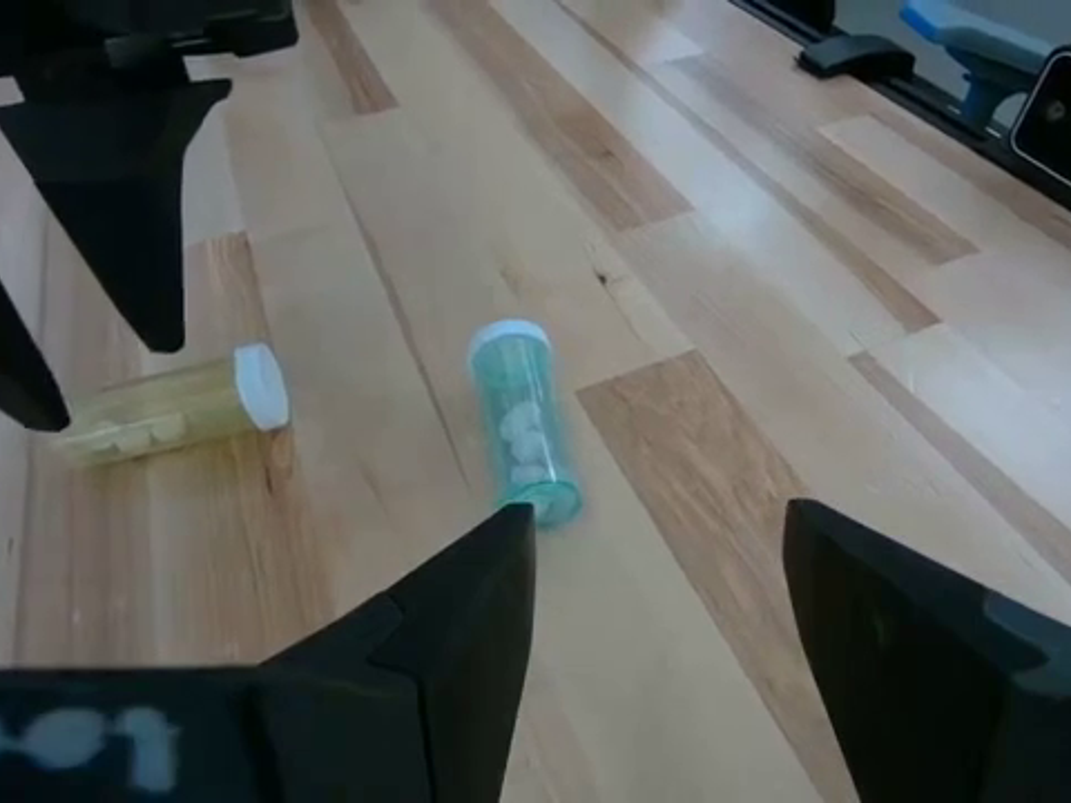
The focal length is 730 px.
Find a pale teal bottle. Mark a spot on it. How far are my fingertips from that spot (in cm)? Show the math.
Where the fingertips would meet: pixel (668, 535), depth ≈ 11.0 cm
Pale teal bottle: pixel (509, 353), depth ≈ 22.0 cm
Ahead = object depth − fingertip depth = 22.0 − 11.0 = 11.0 cm
Right of the fingertips ≈ -3.8 cm
Down from the fingertips ≈ -3.6 cm
Distance = √(ahead² + right² + down²) = √(11.0² + (-3.8)² + (-3.6)²) = 12.2 cm
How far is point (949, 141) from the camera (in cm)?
34.5
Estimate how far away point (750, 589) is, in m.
0.190
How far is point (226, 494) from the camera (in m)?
0.213
